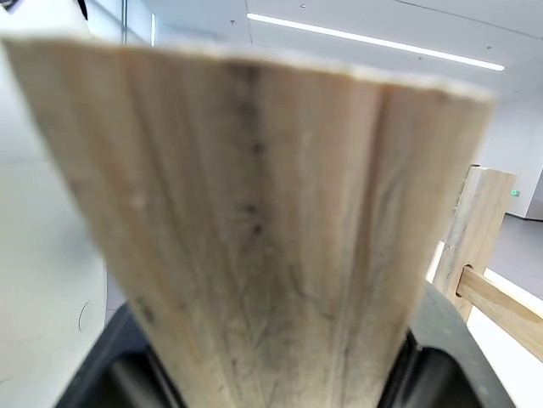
1. Which of these two is further from the camera: point 475,256, point 109,169?
point 475,256
2. Which of these two is further from the camera: point 473,237, point 232,70?
point 473,237
3. Depth of point 227,121 from the viewer?
3.9 centimetres
